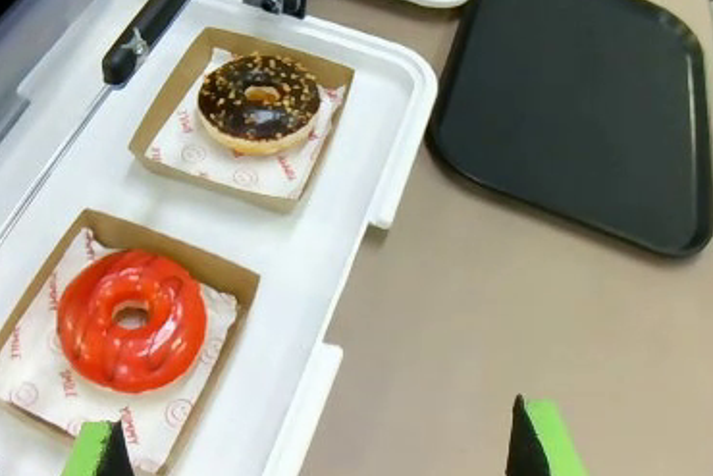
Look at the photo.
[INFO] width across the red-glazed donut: 8.9 cm
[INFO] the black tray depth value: 58.9 cm
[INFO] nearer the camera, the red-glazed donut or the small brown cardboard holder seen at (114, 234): the red-glazed donut
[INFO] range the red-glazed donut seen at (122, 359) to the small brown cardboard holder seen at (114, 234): 9.5 cm
